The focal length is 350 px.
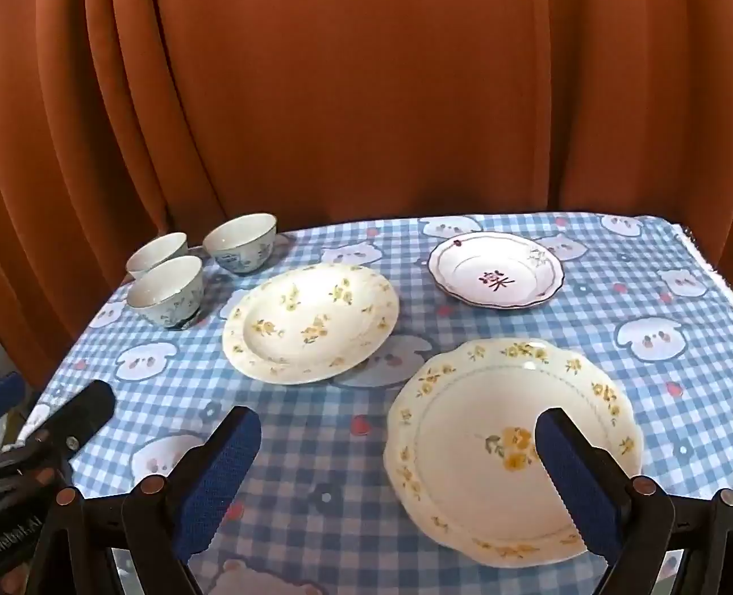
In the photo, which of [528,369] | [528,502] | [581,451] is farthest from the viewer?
[528,369]

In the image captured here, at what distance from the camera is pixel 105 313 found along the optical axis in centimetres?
53.4

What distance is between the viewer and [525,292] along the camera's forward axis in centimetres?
40.9

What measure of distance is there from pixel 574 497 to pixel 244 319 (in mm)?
387

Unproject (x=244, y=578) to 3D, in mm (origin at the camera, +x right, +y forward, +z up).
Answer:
(-102, 195, -215)

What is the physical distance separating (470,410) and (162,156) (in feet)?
2.069

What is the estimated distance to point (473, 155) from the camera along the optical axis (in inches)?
20.75

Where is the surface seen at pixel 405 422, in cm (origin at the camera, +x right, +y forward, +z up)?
(3.0, 26.8, -10.0)

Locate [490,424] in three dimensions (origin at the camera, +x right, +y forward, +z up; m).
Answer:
(0.106, 0.275, -0.110)

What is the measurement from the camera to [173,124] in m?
0.489

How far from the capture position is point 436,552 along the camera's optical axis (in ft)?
0.663

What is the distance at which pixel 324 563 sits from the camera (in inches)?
8.06

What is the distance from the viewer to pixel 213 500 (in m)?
0.076

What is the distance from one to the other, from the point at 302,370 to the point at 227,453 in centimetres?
23.7

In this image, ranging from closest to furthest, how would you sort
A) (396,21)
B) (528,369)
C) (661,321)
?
(528,369) < (661,321) < (396,21)

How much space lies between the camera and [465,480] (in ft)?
0.780

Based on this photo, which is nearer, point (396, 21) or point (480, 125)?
point (396, 21)

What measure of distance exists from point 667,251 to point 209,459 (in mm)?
709

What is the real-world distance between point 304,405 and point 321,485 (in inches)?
3.50

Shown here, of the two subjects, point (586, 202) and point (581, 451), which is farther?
point (586, 202)

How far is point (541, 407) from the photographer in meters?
0.277

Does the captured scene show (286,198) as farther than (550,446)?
Yes

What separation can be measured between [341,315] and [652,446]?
371 millimetres
